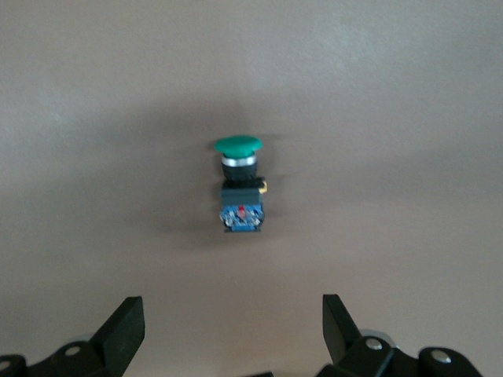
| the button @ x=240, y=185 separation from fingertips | 11 cm. |
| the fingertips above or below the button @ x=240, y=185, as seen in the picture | Below. |
